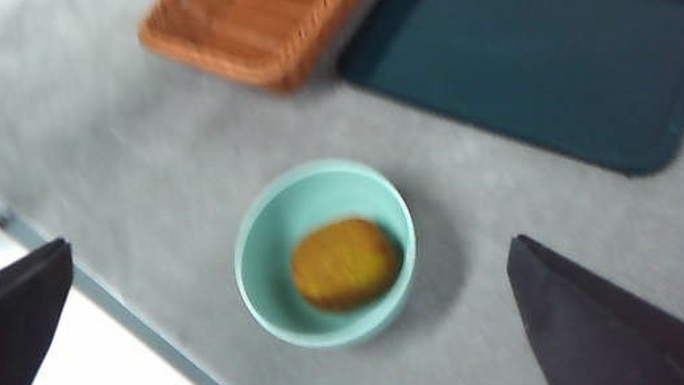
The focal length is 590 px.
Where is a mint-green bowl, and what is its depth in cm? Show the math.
Location: (322, 193)
Opposite edges: (325, 160), (325, 346)
Apparent span = 346 - 160 = 186 px
True span ≈ 12.3 cm
Distance from the camera = focal length * true span / apparent span = 590 * 12.3 / 186 = 39.0 cm
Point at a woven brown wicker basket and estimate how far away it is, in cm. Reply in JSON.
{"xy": [245, 23], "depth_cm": 61.0}
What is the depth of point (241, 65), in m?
0.50
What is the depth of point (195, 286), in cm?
46.3
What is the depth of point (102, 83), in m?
0.65
